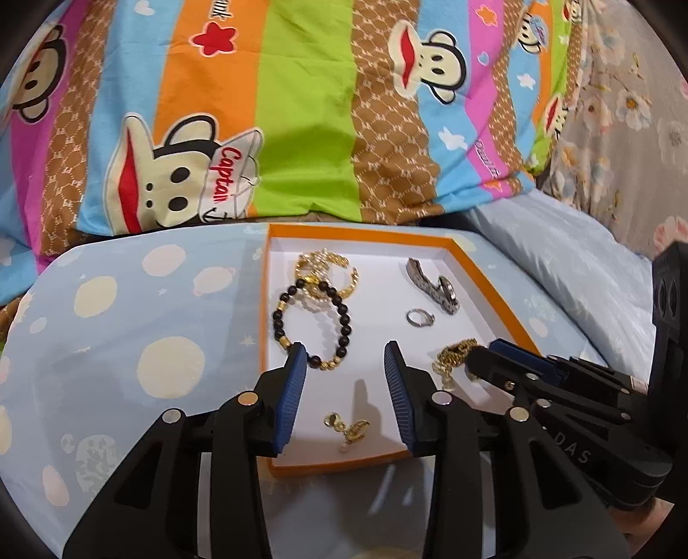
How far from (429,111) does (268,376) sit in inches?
19.80

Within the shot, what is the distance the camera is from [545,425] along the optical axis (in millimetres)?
67

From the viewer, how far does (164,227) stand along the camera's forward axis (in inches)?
10.23

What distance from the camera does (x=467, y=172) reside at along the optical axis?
428mm

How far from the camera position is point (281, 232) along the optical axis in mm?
245

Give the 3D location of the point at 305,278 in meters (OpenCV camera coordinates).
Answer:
(-0.029, -0.001, 0.199)

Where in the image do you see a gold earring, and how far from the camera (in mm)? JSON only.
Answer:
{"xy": [348, 425], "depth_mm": 139}

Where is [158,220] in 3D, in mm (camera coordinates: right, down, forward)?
(-221, -70, 255)

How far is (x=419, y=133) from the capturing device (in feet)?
1.264

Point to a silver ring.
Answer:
[419,318]

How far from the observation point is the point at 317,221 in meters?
0.339

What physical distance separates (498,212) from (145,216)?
1.771 feet

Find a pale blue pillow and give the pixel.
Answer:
[580,267]

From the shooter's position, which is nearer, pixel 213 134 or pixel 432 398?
pixel 432 398

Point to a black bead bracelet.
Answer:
(279, 325)

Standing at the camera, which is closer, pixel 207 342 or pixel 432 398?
pixel 432 398

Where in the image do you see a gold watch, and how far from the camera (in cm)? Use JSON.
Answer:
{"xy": [455, 352], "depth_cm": 18.4}

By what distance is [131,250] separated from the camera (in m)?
0.211

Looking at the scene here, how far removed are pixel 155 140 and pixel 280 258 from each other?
21.5cm

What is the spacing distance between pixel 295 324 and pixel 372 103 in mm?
365

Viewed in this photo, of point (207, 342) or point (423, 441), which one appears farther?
point (207, 342)

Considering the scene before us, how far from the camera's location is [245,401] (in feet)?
0.242

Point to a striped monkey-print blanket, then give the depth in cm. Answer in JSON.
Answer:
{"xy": [300, 128], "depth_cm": 30.4}
